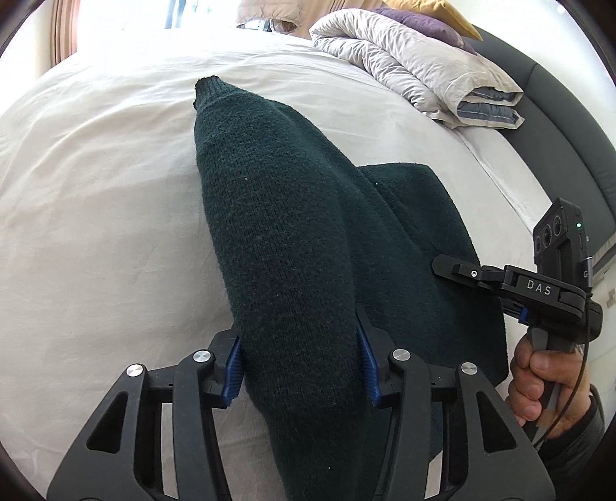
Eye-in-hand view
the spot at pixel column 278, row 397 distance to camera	3 inches
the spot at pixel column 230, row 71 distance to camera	13 inches
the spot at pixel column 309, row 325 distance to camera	4 inches
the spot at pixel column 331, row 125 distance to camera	12 inches
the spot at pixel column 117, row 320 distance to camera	5 inches
